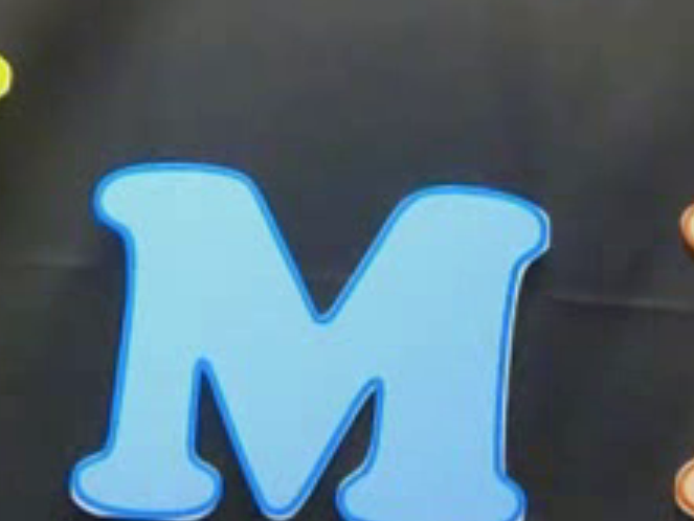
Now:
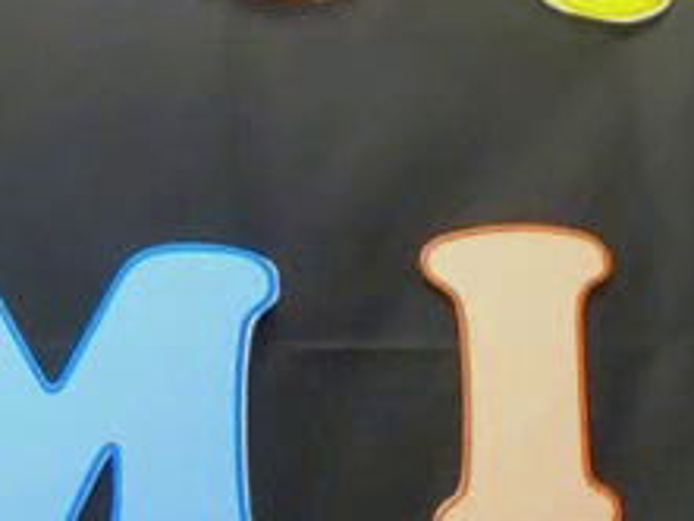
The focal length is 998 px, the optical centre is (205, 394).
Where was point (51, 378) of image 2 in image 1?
[322, 309]
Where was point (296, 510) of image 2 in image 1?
[549, 459]
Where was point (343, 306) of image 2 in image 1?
[609, 260]
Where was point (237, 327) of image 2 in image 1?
[508, 273]
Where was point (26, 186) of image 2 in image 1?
[304, 118]
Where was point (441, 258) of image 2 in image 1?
out of view
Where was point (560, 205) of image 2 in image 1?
out of view
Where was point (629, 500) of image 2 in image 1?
out of view
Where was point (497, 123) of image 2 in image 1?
out of view
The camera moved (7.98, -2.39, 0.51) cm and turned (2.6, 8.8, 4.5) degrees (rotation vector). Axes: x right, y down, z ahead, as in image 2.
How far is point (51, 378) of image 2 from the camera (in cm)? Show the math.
In image 1: (322, 309)
Lens distortion: too large to triangulate
Depth by eye ≈ 68.6 cm
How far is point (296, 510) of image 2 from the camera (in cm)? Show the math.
In image 1: (549, 459)
Lens distortion: too large to triangulate
Depth by eye ≈ 68.6 cm
